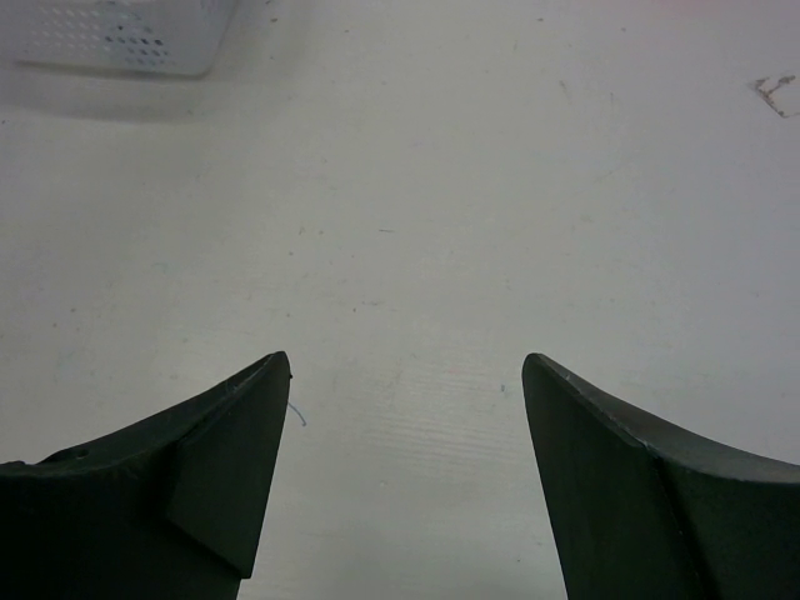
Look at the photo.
I need to line up with the basket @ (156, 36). How far sideways?
A. 19.3 cm left
B. 19.3 cm right
A.
Along the tool's pointing axis, how far past the tip is the basket?
A. 31.6 cm
B. 19.6 cm
A.
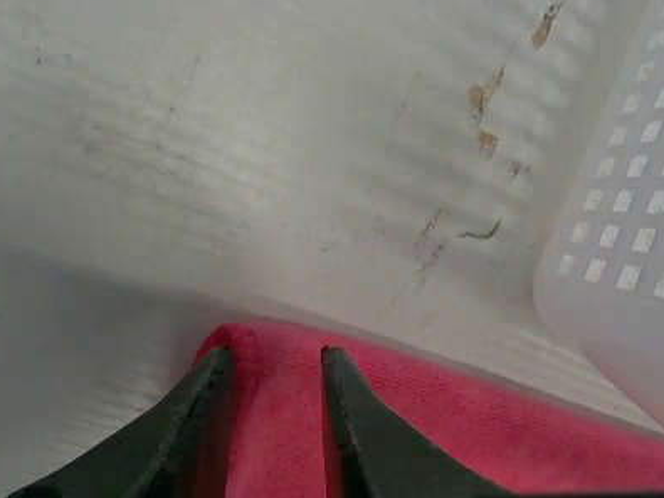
I need to line up with the red towel @ (523, 443). How far sideways?
A. 7.8 cm left
B. 7.8 cm right
B.
Along the tool's pointing axis, how far past the tip is the red towel @ (523, 443)?
A. 1.6 cm
B. 2.8 cm
A.
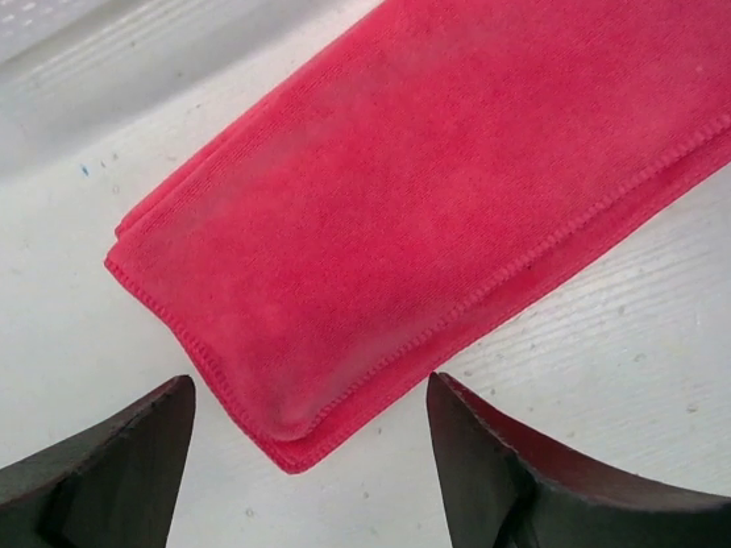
I need to line up with the red towel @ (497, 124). How far sideways?
A. 7.7 cm right
B. 7.7 cm left
A.
Along the tool's pointing axis, how far past the tip is the red towel?
A. 12.2 cm
B. 3.0 cm
C. 4.8 cm
D. 7.7 cm
A.
